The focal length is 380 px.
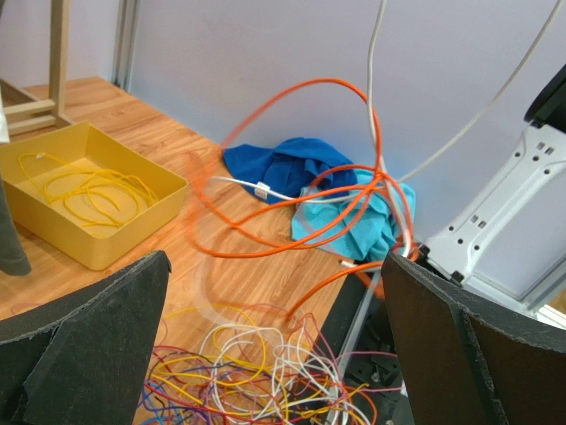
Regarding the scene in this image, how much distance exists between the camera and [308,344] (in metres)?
0.49

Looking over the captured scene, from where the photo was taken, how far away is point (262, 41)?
761 millimetres

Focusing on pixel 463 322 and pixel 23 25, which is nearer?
pixel 463 322

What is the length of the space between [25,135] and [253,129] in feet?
1.40

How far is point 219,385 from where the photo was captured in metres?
0.40

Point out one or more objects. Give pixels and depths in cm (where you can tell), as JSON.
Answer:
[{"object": "yellow tray", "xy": [142, 230], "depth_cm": 50.5}, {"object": "yellow cable", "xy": [89, 190]}]

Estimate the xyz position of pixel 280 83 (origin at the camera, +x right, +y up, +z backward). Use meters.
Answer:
(-0.006, 0.261, -0.779)

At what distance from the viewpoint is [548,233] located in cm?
68.2

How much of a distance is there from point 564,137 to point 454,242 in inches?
6.13

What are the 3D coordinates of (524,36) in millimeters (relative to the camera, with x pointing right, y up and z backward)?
(370, 270, -590)

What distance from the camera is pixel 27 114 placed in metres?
0.61

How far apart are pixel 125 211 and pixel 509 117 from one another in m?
0.63

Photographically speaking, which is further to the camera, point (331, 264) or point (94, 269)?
point (331, 264)

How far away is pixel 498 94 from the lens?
62.4cm

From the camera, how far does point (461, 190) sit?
0.72 metres

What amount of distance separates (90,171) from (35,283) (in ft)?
0.76

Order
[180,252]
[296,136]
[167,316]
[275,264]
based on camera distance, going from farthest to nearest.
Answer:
[296,136] > [275,264] > [180,252] > [167,316]

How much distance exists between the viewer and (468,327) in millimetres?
85
